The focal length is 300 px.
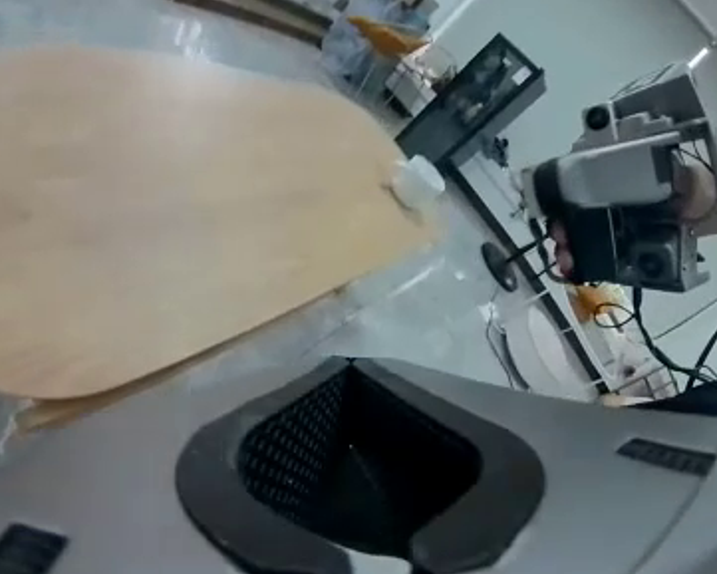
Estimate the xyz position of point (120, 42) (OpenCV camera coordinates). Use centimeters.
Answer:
(-114.2, -105.1, 84.7)

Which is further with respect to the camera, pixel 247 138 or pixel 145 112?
pixel 247 138

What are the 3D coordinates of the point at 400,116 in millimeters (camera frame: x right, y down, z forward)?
(443, -1728, 2692)

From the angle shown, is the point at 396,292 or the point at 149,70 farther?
the point at 396,292

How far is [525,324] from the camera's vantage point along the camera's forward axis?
1547 millimetres

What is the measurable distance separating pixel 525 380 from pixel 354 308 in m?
1.05

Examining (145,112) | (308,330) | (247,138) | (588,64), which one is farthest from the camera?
(588,64)

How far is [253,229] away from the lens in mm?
401

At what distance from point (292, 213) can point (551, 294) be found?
2.64 metres

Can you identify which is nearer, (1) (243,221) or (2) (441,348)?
(1) (243,221)

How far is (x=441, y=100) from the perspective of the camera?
1831 mm

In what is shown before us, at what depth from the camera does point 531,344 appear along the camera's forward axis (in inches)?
58.00

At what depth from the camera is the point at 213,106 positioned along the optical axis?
43.3 centimetres

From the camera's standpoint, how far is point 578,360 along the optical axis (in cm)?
229.6

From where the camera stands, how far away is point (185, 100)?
15.60 inches

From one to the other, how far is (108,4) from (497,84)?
2.42 metres

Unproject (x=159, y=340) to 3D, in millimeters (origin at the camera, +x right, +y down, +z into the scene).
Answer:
(-195, 62, 274)

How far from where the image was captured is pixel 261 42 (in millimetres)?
1628

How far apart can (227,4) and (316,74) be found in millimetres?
886

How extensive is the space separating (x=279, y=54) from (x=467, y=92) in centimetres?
143.2

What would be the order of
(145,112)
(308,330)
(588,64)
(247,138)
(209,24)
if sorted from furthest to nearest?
(588,64) > (209,24) > (308,330) > (247,138) > (145,112)

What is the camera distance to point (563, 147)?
6.977ft

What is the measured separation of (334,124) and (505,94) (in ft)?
5.02
